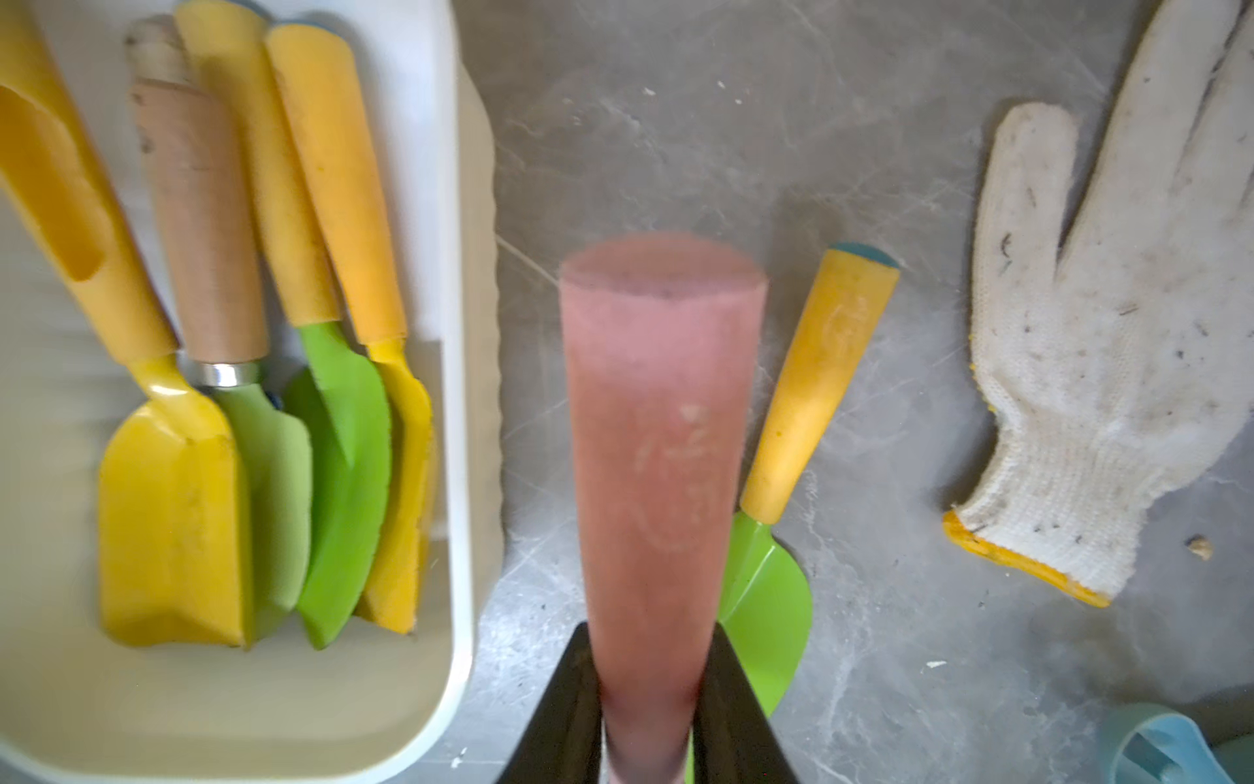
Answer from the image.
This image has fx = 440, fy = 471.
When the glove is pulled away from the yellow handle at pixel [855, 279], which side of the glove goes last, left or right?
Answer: left
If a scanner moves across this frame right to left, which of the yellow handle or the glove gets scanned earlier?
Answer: the glove
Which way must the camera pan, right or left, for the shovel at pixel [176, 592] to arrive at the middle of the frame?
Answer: left
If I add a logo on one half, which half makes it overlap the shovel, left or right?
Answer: left
